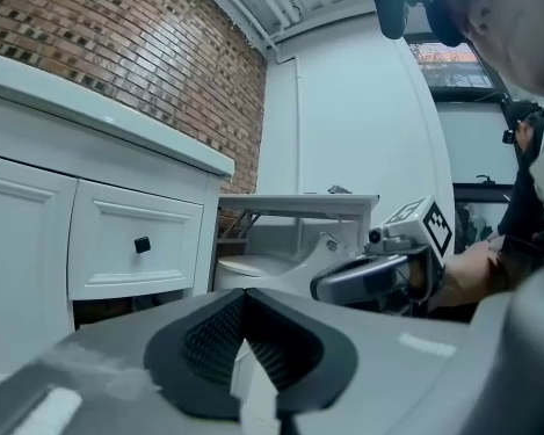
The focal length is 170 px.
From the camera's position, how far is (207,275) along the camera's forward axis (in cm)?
45.4

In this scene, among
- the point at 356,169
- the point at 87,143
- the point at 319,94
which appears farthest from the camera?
the point at 319,94

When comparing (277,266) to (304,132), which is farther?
(304,132)

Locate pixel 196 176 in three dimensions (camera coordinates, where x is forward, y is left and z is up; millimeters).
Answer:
(400, 186, 101)

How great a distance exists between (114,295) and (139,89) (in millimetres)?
860

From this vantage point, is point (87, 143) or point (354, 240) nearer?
point (87, 143)

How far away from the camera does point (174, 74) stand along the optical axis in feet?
2.182

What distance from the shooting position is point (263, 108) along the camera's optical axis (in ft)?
4.635

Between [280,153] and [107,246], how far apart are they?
1272 millimetres

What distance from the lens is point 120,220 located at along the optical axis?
259mm

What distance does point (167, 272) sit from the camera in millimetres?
357

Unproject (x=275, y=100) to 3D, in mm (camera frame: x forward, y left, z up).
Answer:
(1368, -67, 1035)

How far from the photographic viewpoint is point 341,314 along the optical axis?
0.075 m

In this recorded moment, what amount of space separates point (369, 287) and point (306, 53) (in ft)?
6.304

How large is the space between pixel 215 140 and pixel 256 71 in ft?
3.155

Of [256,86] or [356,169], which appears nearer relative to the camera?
[356,169]

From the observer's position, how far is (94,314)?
1.535 feet

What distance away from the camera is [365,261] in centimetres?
22.3

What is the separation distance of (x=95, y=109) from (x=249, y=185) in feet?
3.831

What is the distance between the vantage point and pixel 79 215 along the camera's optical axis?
19.1cm

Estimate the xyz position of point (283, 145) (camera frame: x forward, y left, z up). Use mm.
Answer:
(1309, -104, 558)

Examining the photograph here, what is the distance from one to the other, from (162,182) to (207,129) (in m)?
0.756

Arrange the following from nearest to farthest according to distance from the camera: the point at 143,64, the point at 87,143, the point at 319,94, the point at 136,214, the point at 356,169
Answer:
the point at 87,143 → the point at 136,214 → the point at 143,64 → the point at 356,169 → the point at 319,94
